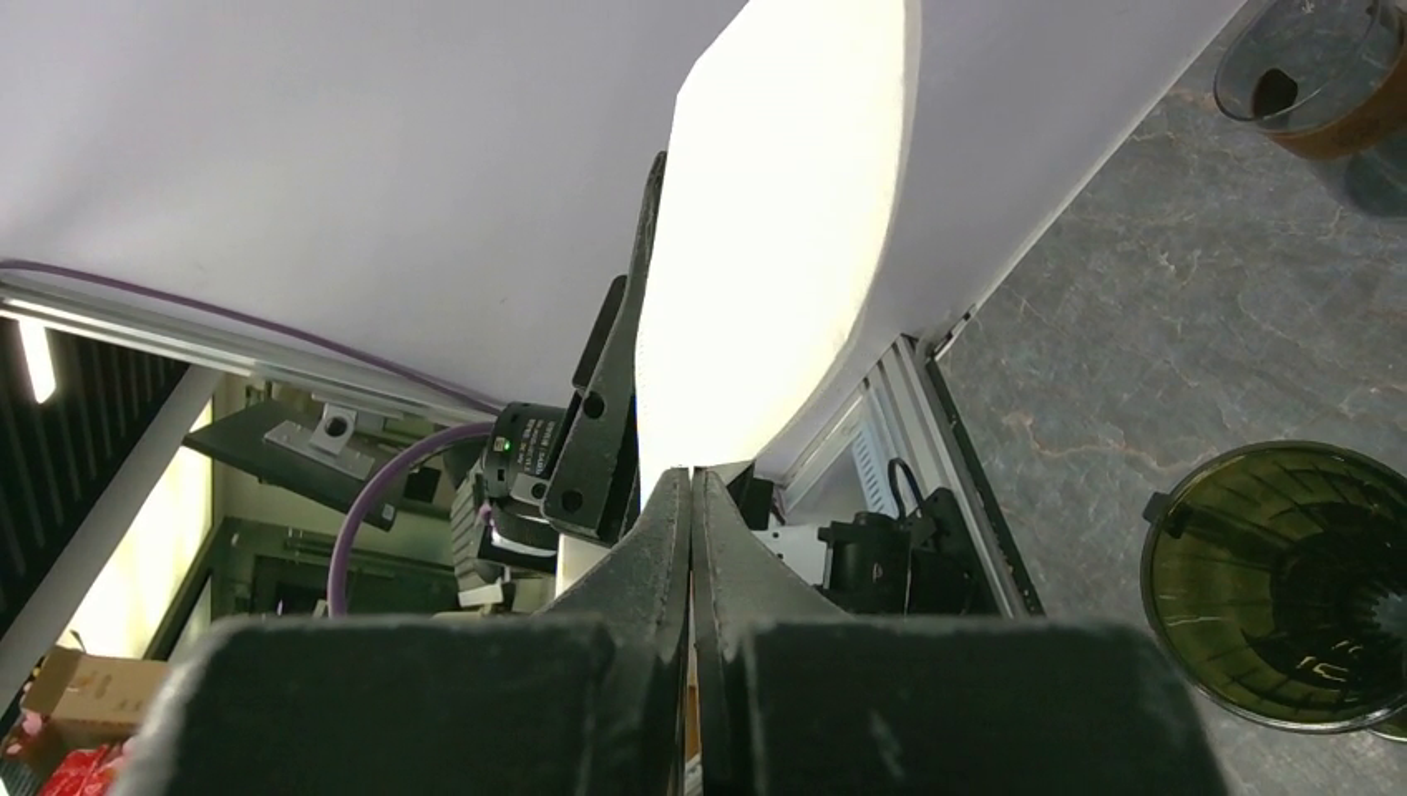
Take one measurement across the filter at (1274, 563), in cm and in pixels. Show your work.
True span ≈ 10.4 cm
Endpoints: (1274, 443), (1274, 725)
Apparent span = 725 - 443 = 282 px
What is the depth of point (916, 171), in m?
0.687
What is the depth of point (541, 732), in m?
0.031
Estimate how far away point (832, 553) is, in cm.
57.5
